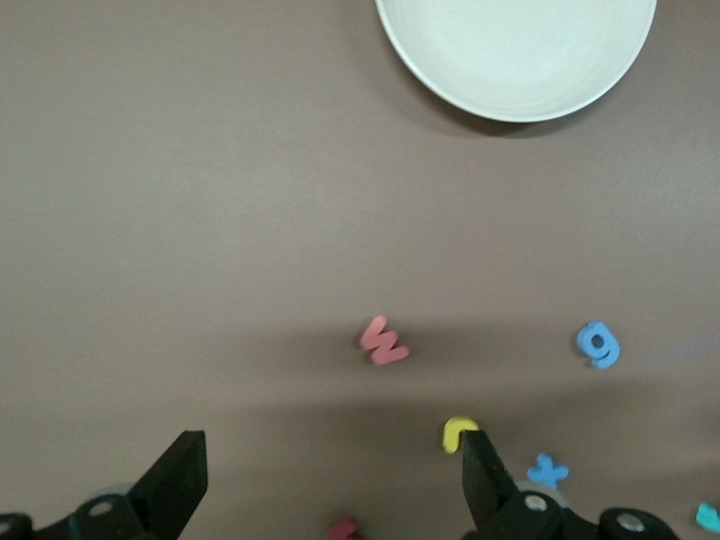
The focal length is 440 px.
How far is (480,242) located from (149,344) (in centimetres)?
24.9

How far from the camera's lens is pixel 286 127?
30.6cm

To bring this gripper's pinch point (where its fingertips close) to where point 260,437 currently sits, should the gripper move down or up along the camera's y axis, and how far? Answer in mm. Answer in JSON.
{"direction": "down", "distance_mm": 55}

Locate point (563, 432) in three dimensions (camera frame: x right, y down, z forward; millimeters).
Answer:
(154, 121, 334)

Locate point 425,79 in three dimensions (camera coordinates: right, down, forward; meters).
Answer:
(0.042, -0.131, 0.290)

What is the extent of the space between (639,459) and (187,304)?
0.36 m

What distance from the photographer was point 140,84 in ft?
0.97

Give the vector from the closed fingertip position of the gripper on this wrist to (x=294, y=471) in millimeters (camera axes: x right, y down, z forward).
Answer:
(-41, 82, 155)

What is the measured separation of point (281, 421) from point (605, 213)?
28.7 centimetres

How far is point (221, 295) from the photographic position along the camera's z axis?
30.8 cm

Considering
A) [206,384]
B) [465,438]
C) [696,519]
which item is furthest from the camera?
[696,519]

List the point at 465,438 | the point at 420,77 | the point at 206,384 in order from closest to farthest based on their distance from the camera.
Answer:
the point at 465,438 < the point at 420,77 < the point at 206,384

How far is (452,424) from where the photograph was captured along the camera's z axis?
31.8 cm

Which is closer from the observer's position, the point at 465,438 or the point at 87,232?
the point at 465,438

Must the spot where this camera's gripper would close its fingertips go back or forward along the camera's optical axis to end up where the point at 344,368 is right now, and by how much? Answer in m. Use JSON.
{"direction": "forward", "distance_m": 0.153}

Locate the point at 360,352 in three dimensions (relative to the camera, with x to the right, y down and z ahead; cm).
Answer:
(-0.2, 5.7, 31.8)

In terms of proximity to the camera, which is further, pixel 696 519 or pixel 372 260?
pixel 696 519

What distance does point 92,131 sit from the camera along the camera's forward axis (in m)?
0.29

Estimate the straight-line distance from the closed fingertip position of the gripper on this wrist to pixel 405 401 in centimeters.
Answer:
16.6

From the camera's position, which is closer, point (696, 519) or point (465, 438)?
point (465, 438)

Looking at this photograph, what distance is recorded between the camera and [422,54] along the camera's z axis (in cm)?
30.0

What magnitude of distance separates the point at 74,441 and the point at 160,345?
0.297 feet

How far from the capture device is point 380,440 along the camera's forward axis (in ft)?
1.06

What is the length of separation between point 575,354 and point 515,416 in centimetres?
6.6

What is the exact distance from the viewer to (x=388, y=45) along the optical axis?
310mm

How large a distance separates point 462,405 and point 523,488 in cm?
8.1

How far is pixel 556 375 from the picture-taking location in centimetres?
33.1
